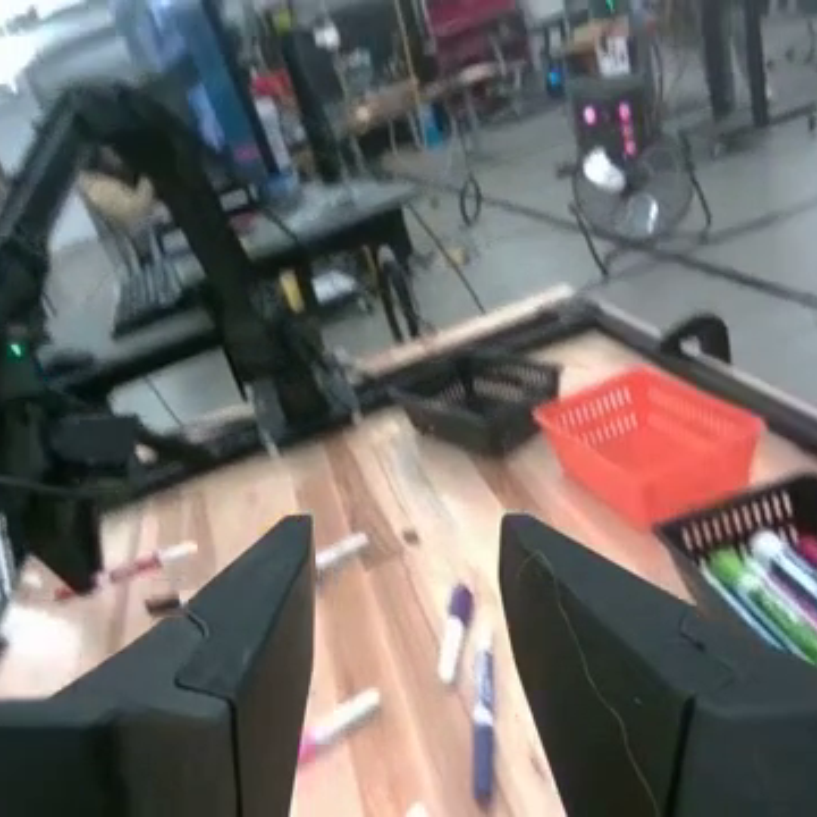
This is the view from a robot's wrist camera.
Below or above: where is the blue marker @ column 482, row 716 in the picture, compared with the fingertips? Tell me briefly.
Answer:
In the picture, the blue marker @ column 482, row 716 is below the fingertips.
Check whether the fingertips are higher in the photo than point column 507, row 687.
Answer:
Yes.
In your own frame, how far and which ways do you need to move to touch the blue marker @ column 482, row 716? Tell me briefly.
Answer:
Estimate: 7.8 cm right, 27.2 cm down and 25.5 cm forward.
